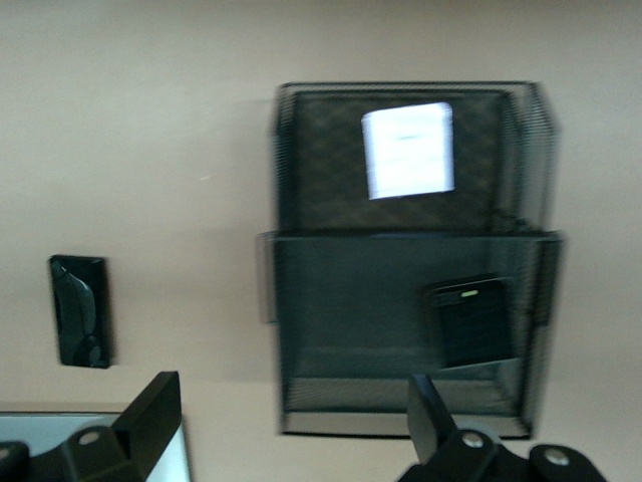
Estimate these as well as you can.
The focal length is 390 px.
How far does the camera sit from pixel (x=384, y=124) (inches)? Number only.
14.6
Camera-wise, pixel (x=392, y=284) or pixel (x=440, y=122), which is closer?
pixel (x=440, y=122)
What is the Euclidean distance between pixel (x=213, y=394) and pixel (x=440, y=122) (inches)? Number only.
18.1
